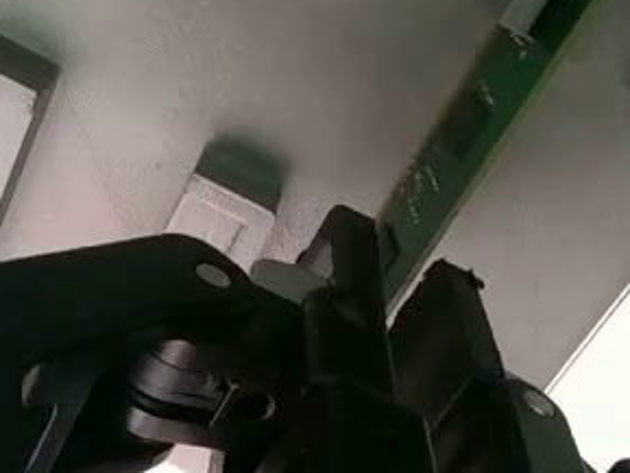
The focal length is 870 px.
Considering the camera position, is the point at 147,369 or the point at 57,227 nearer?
the point at 147,369

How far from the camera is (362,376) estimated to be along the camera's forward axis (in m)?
0.11

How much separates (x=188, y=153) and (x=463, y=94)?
53 mm

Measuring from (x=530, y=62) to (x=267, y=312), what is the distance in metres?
0.06

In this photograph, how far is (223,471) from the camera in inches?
4.38

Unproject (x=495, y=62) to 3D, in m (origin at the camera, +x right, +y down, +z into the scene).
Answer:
(0.032, -0.030, 0.154)

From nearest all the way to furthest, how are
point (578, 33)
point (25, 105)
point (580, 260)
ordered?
point (578, 33) → point (25, 105) → point (580, 260)

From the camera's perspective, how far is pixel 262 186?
0.562 feet

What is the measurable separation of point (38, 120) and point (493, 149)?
0.09 meters

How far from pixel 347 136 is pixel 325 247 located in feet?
0.11

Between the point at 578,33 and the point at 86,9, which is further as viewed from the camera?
the point at 86,9

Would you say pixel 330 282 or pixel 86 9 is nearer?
pixel 330 282

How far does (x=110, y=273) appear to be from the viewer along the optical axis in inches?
4.17

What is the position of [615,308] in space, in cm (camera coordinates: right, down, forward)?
(6.6, 1.6, 18.8)

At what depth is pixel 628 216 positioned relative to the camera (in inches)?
6.87

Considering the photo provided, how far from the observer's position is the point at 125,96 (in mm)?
166

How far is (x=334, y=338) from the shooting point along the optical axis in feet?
0.37

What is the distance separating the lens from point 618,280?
0.595 ft

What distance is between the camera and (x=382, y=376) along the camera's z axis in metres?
0.11

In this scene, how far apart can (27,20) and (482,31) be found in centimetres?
8.2

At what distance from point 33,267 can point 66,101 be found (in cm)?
7.4

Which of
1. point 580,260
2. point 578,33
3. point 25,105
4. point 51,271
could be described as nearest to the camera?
point 51,271

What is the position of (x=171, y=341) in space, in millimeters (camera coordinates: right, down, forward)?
(-18, 13, 106)
